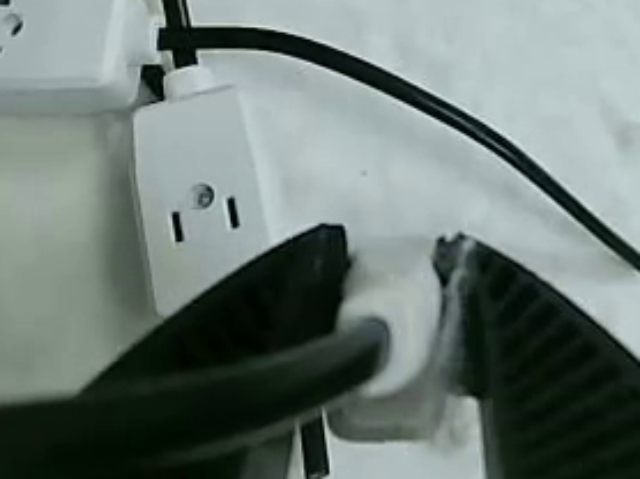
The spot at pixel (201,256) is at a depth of 0.22 m.
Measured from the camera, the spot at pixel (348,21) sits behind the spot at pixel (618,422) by 0.15 m.
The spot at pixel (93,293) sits 0.24 m from the camera.
